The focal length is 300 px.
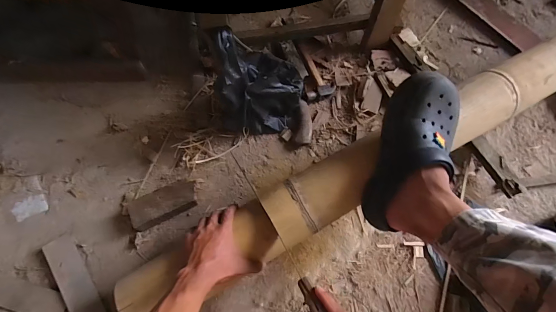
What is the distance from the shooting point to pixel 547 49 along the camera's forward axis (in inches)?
25.02

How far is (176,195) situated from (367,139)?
1.336 feet

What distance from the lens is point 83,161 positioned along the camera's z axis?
2.345ft

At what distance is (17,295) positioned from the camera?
0.583m

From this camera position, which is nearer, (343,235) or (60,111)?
(343,235)

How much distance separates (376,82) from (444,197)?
1.302ft

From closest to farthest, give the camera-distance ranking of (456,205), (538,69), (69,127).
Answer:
1. (456,205)
2. (538,69)
3. (69,127)

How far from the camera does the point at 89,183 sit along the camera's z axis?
690mm

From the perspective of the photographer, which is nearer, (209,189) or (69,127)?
(209,189)

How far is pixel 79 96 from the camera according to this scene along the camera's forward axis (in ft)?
2.647

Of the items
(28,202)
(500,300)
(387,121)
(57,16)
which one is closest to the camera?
(500,300)

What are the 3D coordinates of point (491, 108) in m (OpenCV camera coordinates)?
(0.404, -0.090, 0.572)

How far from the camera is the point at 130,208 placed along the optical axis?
637 millimetres

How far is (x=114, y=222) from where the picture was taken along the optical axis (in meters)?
0.655

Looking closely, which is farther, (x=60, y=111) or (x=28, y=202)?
(x=60, y=111)

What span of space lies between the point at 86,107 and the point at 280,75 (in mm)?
509

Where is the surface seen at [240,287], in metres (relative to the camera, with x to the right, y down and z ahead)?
(-0.073, 0.260, 0.595)

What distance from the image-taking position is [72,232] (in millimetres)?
652

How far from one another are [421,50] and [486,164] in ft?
1.119

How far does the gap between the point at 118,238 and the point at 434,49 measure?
902 mm

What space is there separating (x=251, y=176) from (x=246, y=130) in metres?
0.105

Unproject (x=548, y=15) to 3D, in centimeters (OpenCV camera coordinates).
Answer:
(74.1, -38.7, 82.9)

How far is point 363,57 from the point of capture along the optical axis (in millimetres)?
798
